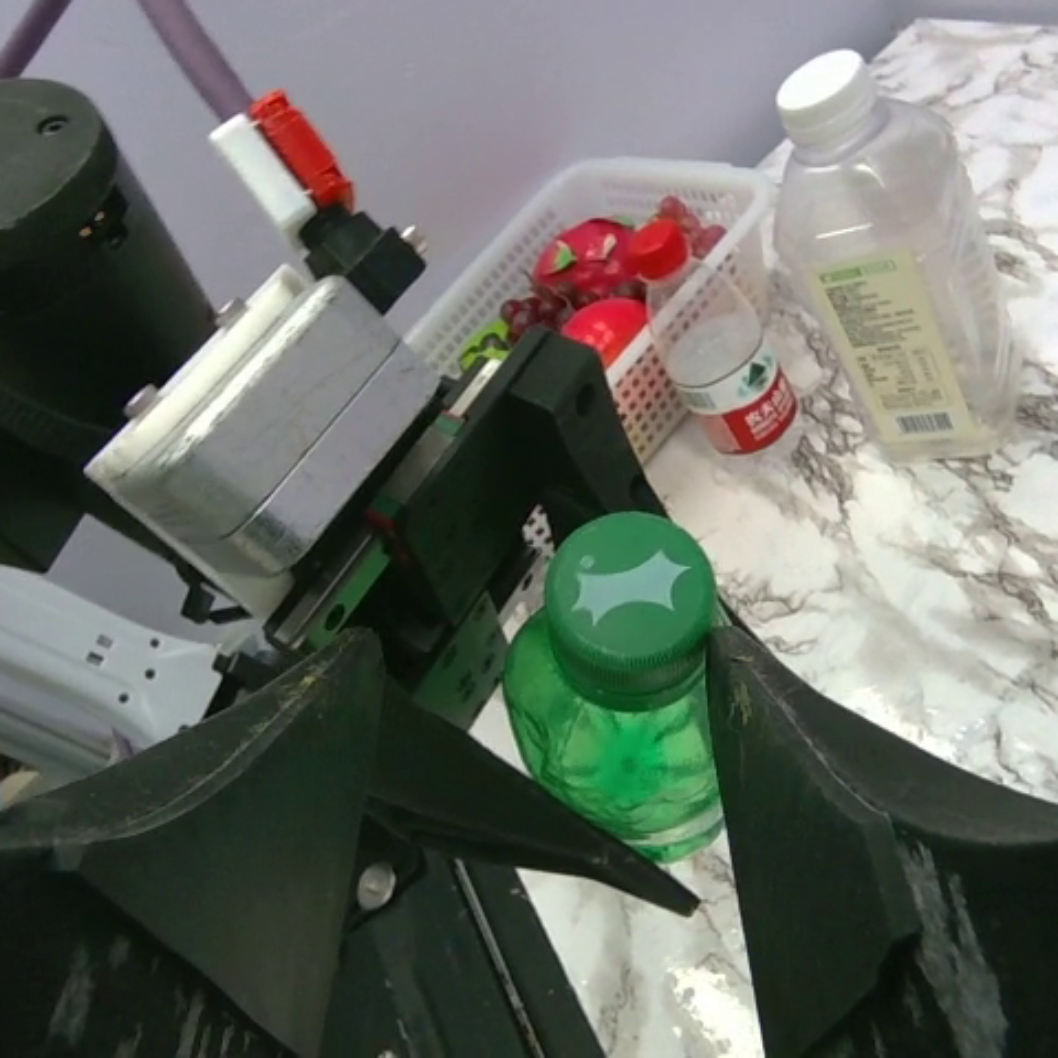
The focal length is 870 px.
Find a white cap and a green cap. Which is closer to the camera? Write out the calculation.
White cap: pixel (827, 98), depth ~ 36.3 cm
Green cap: pixel (631, 596), depth ~ 14.4 cm
Compare the depths: 14.4 < 36.3
Closer to the camera: green cap
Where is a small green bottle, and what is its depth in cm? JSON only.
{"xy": [607, 695], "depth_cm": 15.2}
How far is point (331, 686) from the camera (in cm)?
11.7
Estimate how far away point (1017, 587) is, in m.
0.44
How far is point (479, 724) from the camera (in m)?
0.57
